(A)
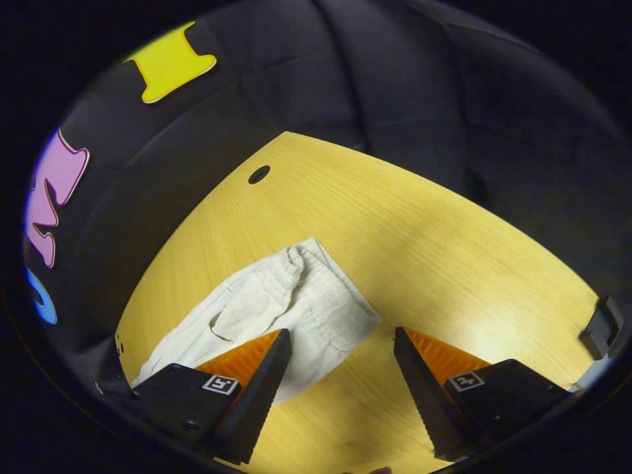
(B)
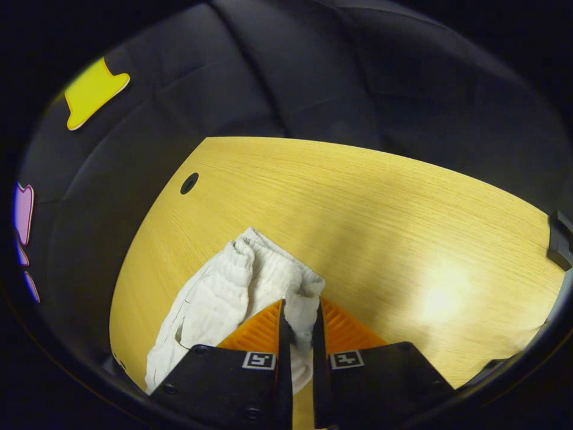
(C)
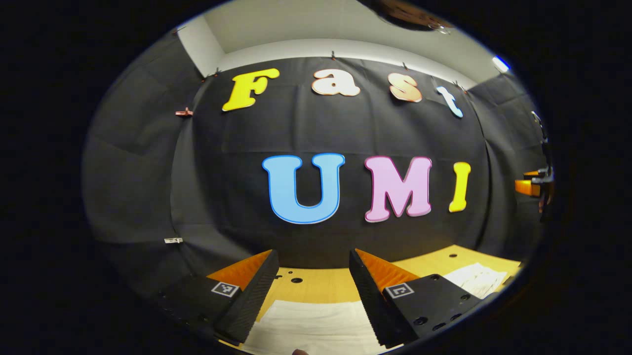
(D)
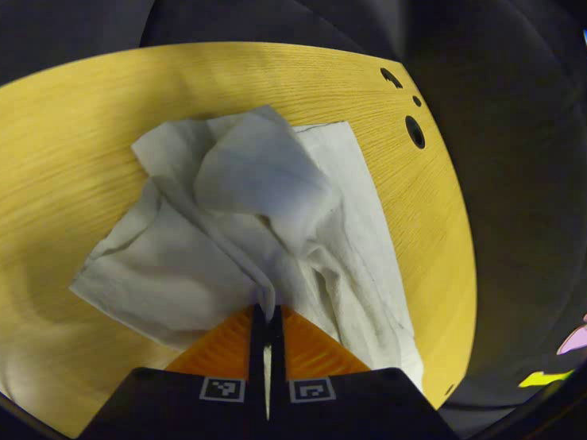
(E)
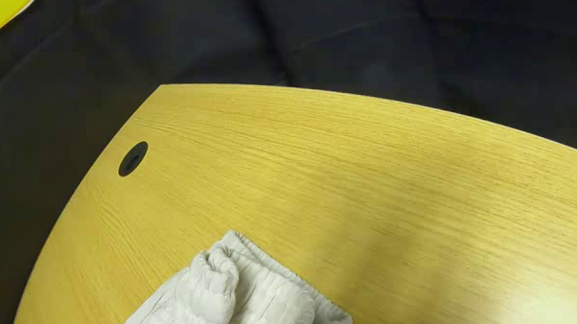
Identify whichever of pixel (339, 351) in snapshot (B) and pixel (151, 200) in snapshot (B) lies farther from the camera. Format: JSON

{"answer": "pixel (151, 200) in snapshot (B)"}

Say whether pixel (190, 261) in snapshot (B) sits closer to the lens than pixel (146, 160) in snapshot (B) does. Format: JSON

{"answer": true}

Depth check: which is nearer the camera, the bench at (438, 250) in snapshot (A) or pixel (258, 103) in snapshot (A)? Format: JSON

{"answer": "bench at (438, 250) in snapshot (A)"}

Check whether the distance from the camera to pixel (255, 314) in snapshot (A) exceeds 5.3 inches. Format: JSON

{"answer": true}

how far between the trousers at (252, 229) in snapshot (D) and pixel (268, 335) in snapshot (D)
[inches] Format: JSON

{"answer_in": 2.5}

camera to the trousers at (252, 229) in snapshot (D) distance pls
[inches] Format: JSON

{"answer_in": 5.4}

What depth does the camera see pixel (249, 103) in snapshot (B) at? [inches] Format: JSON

{"answer_in": 18.2}

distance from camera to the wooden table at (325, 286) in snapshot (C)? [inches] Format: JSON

{"answer_in": 19.8}

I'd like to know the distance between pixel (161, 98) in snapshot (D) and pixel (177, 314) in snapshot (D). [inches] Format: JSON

{"answer_in": 5.4}

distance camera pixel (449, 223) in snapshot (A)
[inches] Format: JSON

{"answer_in": 6.7}

